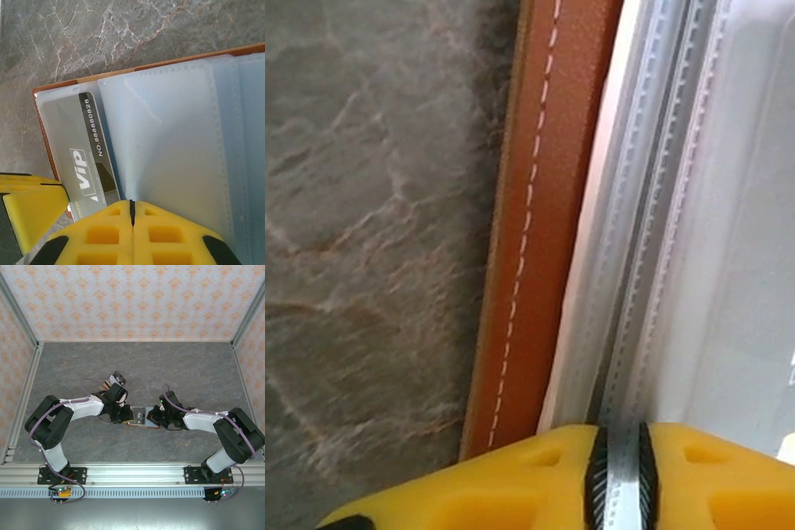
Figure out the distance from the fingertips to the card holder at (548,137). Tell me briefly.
About 5.0 cm.
